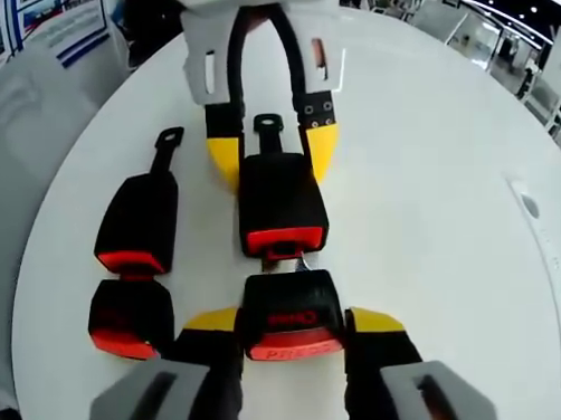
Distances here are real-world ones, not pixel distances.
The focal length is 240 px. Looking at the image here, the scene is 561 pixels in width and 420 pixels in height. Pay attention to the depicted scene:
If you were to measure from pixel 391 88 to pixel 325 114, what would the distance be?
24.5 centimetres

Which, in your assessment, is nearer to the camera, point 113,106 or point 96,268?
point 96,268

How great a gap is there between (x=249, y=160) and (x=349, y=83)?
0.230 metres

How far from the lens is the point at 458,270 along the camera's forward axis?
139 mm

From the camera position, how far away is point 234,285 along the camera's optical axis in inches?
5.39

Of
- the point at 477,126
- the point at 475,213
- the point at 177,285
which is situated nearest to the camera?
the point at 177,285

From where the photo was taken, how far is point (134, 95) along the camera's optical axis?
11.34 inches

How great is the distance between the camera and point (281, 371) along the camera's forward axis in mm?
108

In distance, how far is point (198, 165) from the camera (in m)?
0.194

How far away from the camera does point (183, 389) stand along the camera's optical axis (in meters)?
0.048

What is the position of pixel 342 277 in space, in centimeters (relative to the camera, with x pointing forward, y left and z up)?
(14.0, -3.9, -4.2)

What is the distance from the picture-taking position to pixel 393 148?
21.3cm

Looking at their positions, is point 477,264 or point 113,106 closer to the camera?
point 477,264

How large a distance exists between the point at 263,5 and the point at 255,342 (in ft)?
0.596

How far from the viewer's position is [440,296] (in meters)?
0.129

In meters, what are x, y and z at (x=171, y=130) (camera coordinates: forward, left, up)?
(0.217, 0.113, 0.082)

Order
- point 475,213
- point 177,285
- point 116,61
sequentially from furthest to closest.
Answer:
point 116,61 > point 475,213 > point 177,285

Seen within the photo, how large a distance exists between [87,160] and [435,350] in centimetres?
37.4

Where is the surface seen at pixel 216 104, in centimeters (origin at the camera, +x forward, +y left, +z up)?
(13.1, 4.0, 6.4)

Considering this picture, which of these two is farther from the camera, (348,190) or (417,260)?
(348,190)

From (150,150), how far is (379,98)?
287 millimetres

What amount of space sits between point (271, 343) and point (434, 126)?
0.304 m

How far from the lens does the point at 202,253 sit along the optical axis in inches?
5.84
